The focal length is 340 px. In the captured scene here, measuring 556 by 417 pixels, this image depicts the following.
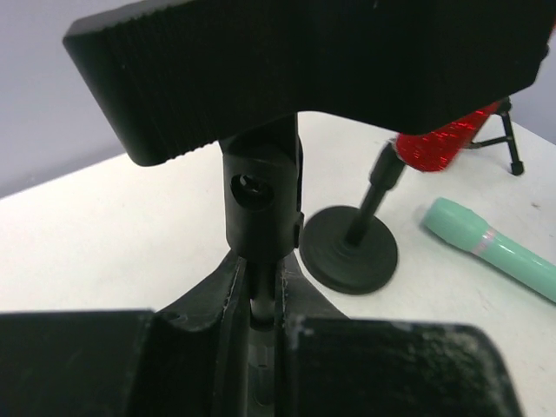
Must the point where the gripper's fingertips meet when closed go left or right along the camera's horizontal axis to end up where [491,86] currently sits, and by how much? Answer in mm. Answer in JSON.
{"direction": "right", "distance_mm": 42}

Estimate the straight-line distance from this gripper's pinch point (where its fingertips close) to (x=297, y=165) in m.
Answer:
0.072

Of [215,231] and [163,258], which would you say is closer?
[163,258]

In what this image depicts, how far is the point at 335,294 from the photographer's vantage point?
0.344 metres

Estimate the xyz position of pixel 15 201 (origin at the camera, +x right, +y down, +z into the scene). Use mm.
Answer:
(-284, -12, 367)

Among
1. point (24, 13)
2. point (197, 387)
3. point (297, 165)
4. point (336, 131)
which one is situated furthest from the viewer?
point (336, 131)

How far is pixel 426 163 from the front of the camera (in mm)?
212

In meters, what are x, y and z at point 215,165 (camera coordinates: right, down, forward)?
(-0.078, -0.060, 0.439)

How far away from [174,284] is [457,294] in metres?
0.293

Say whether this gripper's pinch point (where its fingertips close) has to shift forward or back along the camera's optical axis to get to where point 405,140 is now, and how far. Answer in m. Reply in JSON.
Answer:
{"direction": "forward", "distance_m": 0.065}

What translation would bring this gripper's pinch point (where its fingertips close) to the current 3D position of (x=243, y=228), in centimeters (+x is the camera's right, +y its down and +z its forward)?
(-0.4, -1.3, -5.7)

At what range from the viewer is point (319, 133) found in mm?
509

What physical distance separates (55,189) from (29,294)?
129 millimetres

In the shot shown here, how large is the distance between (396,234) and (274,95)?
0.371m

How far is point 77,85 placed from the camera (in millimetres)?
364

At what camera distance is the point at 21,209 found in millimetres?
361

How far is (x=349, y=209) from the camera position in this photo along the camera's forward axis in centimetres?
39.7

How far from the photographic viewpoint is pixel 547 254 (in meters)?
0.411

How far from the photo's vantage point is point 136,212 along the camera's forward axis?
378 millimetres

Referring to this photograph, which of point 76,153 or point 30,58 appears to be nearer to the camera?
point 30,58

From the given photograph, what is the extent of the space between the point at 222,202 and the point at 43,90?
216 mm

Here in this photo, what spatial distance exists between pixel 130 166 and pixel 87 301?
0.178 metres

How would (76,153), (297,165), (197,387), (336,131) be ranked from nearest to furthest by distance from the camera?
1. (197,387)
2. (297,165)
3. (76,153)
4. (336,131)

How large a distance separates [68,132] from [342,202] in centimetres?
33.4

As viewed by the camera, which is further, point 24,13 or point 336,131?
point 336,131

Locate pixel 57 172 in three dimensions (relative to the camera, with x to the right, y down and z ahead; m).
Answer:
(-0.266, -0.049, 0.411)

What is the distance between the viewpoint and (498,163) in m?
0.516
